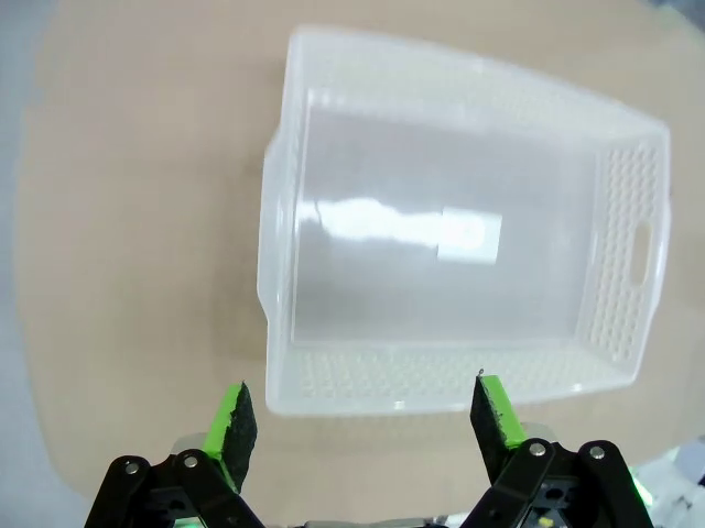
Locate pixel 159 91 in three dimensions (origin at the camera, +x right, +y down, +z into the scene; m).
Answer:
(-0.134, -0.123, 0.235)

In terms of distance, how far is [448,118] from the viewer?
0.27 metres

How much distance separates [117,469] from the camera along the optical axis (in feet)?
0.28

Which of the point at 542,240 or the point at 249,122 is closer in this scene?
the point at 249,122

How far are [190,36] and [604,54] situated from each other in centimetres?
35.7

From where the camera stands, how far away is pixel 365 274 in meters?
0.28

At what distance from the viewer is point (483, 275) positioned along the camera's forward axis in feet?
0.98

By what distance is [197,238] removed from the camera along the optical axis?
25.9 cm

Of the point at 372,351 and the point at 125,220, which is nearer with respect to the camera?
the point at 125,220

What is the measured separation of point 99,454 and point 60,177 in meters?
0.23

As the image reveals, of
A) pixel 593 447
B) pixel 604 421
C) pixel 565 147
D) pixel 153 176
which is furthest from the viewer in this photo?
pixel 604 421

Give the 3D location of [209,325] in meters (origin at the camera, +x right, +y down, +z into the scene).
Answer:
(-0.102, 0.040, 0.272)

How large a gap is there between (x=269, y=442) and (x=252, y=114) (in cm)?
24.8

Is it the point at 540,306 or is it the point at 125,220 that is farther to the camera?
the point at 540,306

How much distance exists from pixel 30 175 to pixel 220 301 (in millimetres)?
184

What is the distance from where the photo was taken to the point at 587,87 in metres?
0.29

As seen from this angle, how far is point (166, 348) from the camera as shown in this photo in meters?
0.27

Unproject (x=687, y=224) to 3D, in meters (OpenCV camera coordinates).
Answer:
(0.380, -0.051, 0.335)

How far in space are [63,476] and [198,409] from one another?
0.18 meters

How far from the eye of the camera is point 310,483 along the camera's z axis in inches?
12.22

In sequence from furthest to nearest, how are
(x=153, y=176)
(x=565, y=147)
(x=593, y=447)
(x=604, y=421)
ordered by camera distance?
(x=604, y=421), (x=565, y=147), (x=153, y=176), (x=593, y=447)

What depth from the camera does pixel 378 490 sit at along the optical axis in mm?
324

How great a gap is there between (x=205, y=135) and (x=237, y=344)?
149mm
